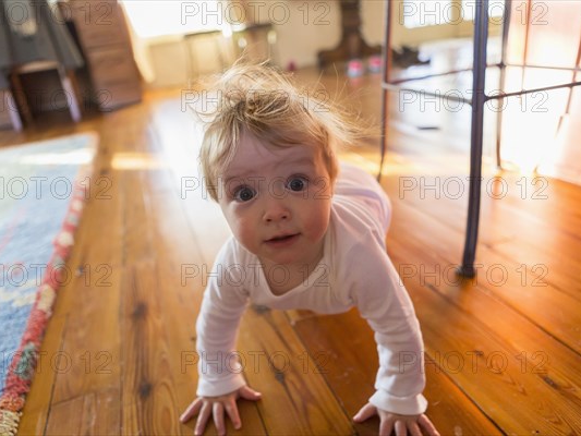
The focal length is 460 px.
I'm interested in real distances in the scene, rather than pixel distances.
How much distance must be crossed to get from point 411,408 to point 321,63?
413 centimetres

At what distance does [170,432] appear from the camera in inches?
24.4

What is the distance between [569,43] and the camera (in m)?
1.10

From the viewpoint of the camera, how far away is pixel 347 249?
0.58 m

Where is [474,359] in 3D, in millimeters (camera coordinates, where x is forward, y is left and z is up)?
(661, -263, -202)

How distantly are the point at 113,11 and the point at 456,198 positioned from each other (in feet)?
9.96

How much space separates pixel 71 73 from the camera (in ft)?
9.83

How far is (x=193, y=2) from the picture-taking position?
12.6 feet

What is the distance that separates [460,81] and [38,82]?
2.96 metres

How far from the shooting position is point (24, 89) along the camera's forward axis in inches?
131

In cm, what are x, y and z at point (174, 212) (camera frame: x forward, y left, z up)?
(135, 34, 2)

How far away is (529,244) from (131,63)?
3.18 metres

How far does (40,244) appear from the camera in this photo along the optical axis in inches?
46.5

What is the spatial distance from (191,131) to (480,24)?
1.87 metres

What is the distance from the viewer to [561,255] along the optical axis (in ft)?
2.85

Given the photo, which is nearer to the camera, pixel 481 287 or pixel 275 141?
pixel 275 141

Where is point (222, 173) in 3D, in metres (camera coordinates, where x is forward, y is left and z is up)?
(0.53, 0.08, 0.05)

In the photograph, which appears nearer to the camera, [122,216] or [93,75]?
[122,216]

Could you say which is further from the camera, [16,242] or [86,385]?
[16,242]

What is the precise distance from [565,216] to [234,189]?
82 centimetres

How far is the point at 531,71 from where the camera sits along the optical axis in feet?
4.06

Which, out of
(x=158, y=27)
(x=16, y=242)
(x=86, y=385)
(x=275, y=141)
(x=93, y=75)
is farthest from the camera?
(x=158, y=27)

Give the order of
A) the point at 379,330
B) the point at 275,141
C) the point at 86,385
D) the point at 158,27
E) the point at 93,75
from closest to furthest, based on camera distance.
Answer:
the point at 275,141 < the point at 379,330 < the point at 86,385 < the point at 93,75 < the point at 158,27
